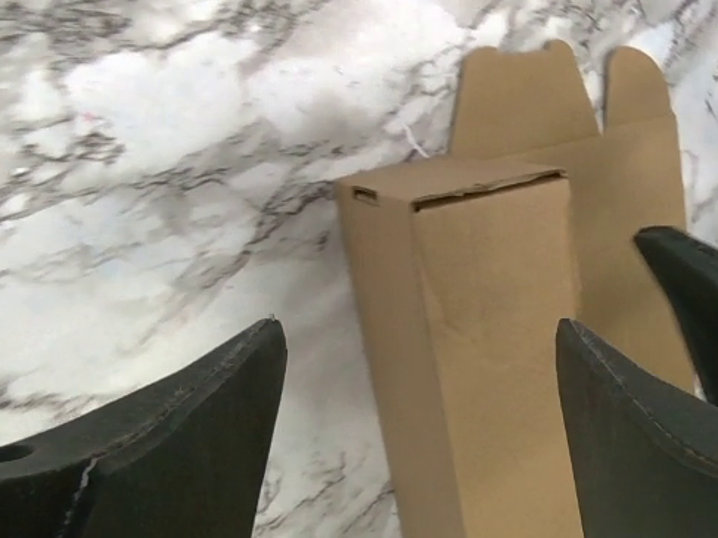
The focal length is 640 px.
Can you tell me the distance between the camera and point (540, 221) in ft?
0.595

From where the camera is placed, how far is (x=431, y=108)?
267 mm

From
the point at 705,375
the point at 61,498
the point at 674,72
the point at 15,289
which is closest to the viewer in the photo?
the point at 61,498

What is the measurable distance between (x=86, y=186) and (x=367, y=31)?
11.7 centimetres

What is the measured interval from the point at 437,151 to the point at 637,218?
122 millimetres

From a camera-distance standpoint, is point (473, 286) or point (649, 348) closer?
point (473, 286)

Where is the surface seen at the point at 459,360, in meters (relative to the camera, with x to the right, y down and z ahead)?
(0.029, 0.026, 0.181)

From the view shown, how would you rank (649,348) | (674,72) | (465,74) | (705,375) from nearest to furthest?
1. (705,375)
2. (465,74)
3. (674,72)
4. (649,348)

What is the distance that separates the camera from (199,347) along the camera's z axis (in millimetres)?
250

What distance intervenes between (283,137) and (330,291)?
0.064m

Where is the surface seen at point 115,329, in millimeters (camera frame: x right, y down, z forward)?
(-84, 21, 239)

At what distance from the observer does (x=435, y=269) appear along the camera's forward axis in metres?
0.175

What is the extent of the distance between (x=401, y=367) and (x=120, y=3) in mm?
154

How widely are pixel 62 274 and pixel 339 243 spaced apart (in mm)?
98

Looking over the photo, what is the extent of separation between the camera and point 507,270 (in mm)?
179

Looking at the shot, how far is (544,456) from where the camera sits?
0.648 ft

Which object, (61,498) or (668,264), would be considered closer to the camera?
(61,498)

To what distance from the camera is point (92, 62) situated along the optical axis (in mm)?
222

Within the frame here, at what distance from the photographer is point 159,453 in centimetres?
8.8

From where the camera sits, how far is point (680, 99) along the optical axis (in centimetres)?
31.7

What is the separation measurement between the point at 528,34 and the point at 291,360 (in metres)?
0.176

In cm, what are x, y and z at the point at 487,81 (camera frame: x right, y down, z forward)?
(5.7, -8.2, 27.4)

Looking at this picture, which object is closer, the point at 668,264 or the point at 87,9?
the point at 668,264
